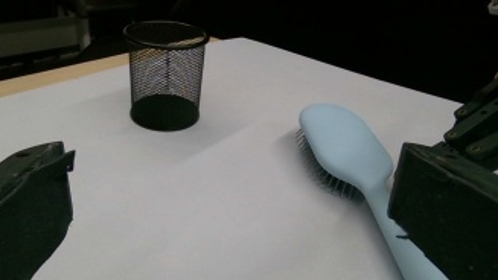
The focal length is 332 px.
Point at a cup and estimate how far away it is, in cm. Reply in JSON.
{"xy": [166, 75], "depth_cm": 33.3}
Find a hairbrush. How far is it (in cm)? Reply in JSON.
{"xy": [351, 154], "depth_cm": 29.5}
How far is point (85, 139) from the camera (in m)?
0.346
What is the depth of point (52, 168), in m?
0.078
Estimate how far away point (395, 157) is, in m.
0.373
